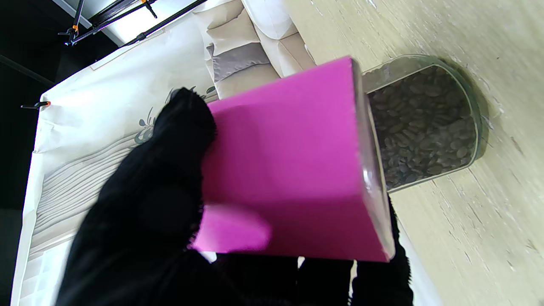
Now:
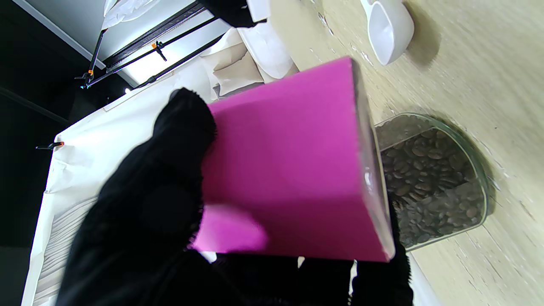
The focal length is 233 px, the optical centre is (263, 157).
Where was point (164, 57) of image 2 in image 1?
[154, 13]
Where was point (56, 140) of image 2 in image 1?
[42, 99]
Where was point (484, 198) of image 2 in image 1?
[476, 138]
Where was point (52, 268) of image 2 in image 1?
[45, 224]
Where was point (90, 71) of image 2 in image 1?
[74, 27]
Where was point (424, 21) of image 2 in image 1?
out of view
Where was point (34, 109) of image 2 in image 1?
[17, 69]
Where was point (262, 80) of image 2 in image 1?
[258, 41]
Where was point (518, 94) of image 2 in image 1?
[526, 12]
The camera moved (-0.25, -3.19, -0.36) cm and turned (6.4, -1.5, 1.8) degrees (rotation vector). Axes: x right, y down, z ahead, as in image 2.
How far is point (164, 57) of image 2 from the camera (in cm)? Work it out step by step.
In image 1: (154, 13)
Lens distortion: small
Without the rotation = (154, 13) rotated by (-6.4, 1.5, -1.8) degrees = (164, 51)
Shift in y = 51 - 57 = -6 px, too small to triangulate
Depth ≈ 129.0 cm
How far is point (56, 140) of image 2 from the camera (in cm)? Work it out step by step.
In image 1: (42, 99)
Lens distortion: small
Without the rotation = (42, 99) rotated by (-6.4, 1.5, -1.8) degrees = (56, 134)
Shift in y = 134 - 140 = -6 px, too small to triangulate
Depth ≈ 118.0 cm
